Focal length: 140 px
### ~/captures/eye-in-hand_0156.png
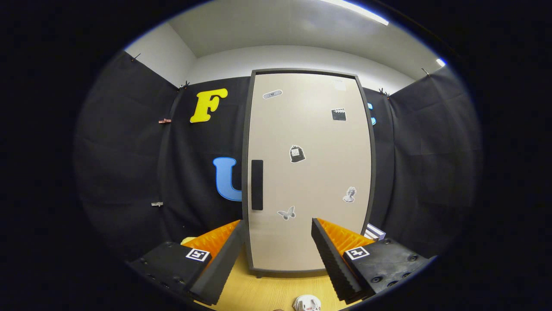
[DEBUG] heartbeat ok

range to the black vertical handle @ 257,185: 35.2 centimeters
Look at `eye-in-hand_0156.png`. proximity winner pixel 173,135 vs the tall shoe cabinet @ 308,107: the tall shoe cabinet @ 308,107
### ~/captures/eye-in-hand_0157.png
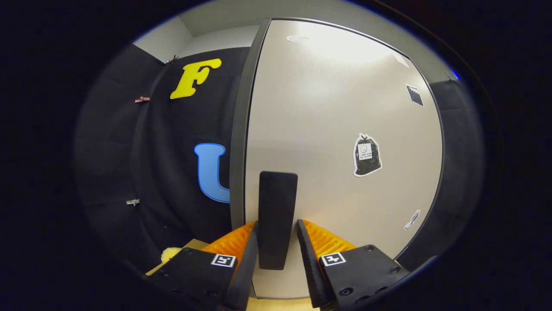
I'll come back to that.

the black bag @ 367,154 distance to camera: 13.6 centimeters
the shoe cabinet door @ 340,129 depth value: 13.4 centimeters
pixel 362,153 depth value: 13.6 centimeters
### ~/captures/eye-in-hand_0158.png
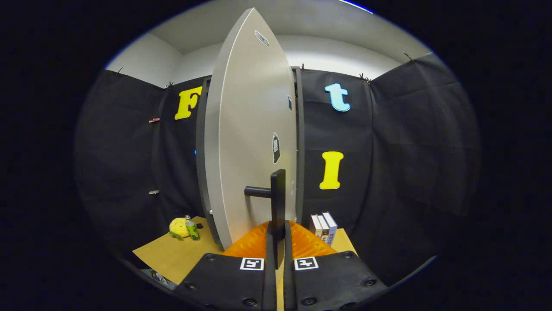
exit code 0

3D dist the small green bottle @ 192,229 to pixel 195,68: 142.7 centimeters
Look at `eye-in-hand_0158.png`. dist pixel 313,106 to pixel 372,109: 49.7 centimeters
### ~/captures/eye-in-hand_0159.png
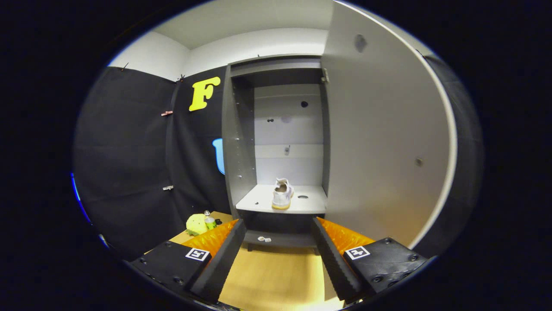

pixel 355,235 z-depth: 9.0 centimeters
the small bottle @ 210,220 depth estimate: 60.0 centimeters
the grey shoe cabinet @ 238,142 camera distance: 51.7 centimeters
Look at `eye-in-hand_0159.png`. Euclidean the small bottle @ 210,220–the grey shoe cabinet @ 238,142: 48.0 centimeters
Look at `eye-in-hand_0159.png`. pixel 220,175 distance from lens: 88.6 centimeters
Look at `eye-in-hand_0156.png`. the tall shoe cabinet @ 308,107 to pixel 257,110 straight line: 14.6 centimeters
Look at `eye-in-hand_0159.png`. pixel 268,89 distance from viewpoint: 63.6 centimeters
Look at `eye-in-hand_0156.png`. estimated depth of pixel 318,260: 35.5 centimeters
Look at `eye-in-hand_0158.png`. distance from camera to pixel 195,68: 81.2 centimeters
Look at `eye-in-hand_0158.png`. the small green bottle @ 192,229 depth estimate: 57.3 centimeters
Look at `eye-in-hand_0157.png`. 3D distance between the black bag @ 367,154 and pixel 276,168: 10.2 centimeters
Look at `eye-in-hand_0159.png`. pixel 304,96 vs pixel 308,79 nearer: pixel 308,79
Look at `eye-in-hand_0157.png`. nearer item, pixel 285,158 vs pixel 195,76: pixel 285,158
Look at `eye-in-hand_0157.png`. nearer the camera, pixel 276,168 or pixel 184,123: pixel 276,168
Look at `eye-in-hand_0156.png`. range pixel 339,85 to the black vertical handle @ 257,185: 43.1 centimeters
